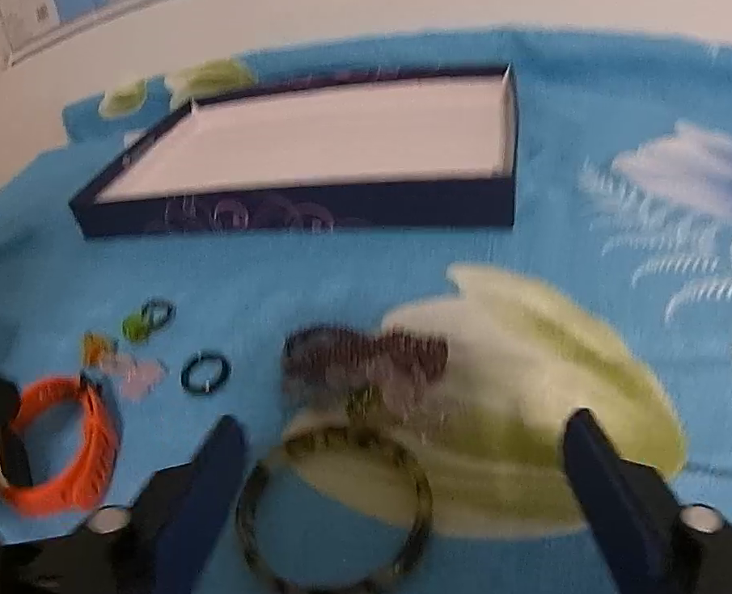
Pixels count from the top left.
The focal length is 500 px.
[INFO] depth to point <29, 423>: 19.2 cm
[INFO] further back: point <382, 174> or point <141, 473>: point <382, 174>
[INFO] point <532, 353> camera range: 17.5 cm
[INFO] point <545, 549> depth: 12.0 cm
